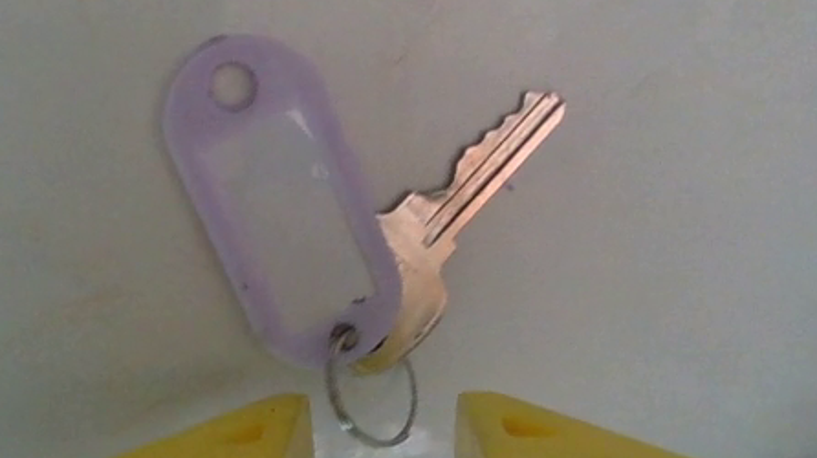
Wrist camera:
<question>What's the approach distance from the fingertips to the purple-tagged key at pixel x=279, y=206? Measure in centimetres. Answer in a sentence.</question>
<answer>The forward distance from the fingertips along the gripper's pointing direction to the purple-tagged key at pixel x=279, y=206 is 1.9 cm.</answer>
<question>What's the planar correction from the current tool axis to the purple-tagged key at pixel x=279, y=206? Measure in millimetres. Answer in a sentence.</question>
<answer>The sideways and vertical offset from the gripper's axis to the purple-tagged key at pixel x=279, y=206 is 15 mm left and 22 mm up.</answer>
